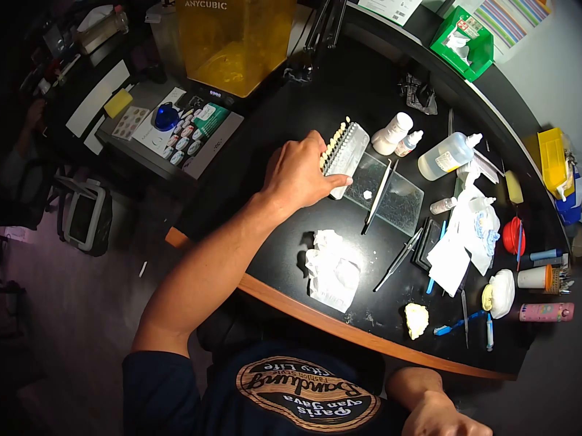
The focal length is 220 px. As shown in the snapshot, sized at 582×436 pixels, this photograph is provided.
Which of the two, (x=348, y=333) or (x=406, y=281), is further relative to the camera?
(x=406, y=281)

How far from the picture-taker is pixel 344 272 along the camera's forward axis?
321mm

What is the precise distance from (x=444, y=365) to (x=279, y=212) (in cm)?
44.1

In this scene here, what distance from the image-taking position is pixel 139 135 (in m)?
0.502

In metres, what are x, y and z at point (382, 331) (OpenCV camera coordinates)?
(0.149, 0.190, 0.313)

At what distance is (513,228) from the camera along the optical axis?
37.3 cm

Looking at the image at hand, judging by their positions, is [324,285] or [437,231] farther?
[437,231]

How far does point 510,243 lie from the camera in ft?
1.188

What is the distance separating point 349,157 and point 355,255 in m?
0.160

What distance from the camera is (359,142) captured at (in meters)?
0.365

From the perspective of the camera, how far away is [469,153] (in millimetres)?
287

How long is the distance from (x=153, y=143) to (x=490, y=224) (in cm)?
90.7

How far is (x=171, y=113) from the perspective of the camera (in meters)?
0.501

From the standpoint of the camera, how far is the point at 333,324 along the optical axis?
0.993 ft

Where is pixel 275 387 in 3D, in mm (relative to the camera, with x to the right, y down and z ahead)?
(-26, 228, 237)

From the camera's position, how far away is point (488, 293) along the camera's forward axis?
0.338 metres

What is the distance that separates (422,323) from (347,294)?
0.154 meters

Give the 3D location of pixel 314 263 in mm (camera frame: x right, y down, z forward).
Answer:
(32, 63, 303)

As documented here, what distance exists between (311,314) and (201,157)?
1.450 feet

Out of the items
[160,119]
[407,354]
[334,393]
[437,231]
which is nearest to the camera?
[334,393]

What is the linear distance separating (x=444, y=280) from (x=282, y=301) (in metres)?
0.288

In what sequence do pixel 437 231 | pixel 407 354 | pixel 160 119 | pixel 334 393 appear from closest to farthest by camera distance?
pixel 334 393 < pixel 407 354 < pixel 437 231 < pixel 160 119
